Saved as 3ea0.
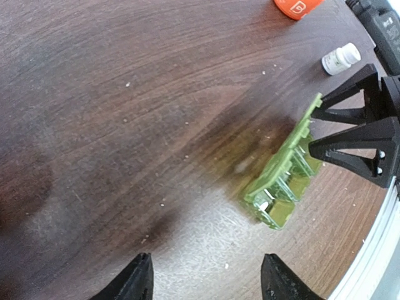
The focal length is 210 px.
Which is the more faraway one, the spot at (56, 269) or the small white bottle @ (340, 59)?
the small white bottle @ (340, 59)
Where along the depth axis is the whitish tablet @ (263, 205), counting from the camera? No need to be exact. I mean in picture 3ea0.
17 centimeters
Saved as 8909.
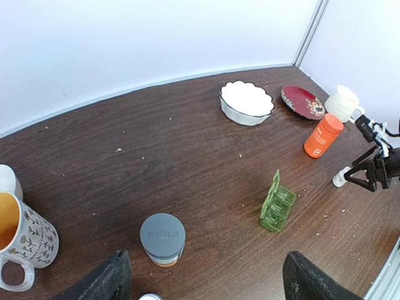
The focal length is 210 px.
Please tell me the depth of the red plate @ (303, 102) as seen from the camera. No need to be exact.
60 centimeters
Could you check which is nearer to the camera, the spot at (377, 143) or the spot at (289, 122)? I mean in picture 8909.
the spot at (377, 143)
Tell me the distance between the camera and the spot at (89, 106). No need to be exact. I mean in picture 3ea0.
13 centimeters
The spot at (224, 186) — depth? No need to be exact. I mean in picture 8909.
39 centimeters
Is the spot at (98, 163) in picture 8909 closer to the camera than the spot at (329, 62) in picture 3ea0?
no
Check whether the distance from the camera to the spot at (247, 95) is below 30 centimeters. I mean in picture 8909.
no
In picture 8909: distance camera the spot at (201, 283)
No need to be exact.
28 centimeters
